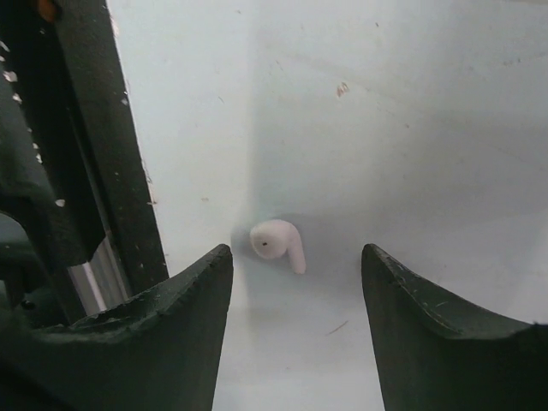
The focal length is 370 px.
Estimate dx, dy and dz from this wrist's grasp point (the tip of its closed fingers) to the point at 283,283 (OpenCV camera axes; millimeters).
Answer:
(-4, 18, 20)

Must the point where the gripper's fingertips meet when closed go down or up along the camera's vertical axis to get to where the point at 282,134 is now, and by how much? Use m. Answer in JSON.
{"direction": "up", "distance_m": 0.043}

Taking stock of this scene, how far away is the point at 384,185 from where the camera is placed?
13.8 cm

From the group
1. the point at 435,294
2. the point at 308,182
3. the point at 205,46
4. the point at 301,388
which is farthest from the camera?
the point at 301,388

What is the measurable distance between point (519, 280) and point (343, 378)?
107 mm

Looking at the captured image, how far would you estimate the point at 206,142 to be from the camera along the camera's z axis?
0.13 m

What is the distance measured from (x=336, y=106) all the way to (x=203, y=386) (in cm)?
9.6

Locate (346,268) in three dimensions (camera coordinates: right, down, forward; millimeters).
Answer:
(32, 28, 162)

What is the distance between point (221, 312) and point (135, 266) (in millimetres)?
72

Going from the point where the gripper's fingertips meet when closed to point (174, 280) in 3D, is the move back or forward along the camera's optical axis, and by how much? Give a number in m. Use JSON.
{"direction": "back", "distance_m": 0.043}

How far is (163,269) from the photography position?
0.18m

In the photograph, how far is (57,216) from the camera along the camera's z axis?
150 millimetres

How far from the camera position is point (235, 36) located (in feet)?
0.37

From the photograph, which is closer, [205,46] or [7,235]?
[205,46]

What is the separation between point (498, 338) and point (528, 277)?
0.481 feet

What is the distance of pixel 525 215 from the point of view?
0.466ft

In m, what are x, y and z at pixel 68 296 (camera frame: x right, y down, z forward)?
(-0.092, 0.041, 0.171)

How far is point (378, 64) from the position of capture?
114 millimetres

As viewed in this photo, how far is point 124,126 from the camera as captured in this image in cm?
14.3

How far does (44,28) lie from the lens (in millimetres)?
122

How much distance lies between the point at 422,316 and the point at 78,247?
0.14m

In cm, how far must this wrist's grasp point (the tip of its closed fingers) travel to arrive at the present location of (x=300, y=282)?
2.6

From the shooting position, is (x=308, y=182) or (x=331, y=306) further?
(x=331, y=306)

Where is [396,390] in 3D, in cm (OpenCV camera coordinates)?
(3.2, 4.8, 9.3)

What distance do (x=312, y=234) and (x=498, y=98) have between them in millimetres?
83

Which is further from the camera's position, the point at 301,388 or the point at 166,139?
the point at 301,388

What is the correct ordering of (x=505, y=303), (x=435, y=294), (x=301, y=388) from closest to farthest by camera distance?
(x=435, y=294) < (x=505, y=303) < (x=301, y=388)
